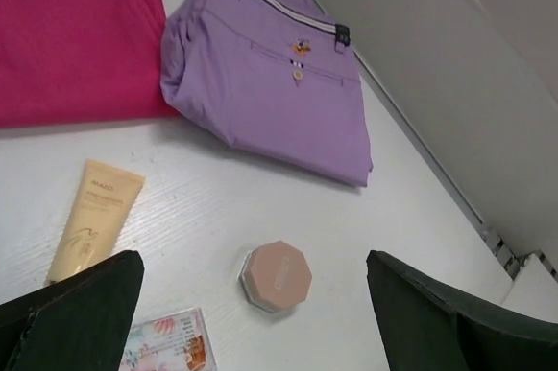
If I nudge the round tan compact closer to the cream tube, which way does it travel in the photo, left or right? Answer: left
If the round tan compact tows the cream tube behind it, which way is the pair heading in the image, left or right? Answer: right
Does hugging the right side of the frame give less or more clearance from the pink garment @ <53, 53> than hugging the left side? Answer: more
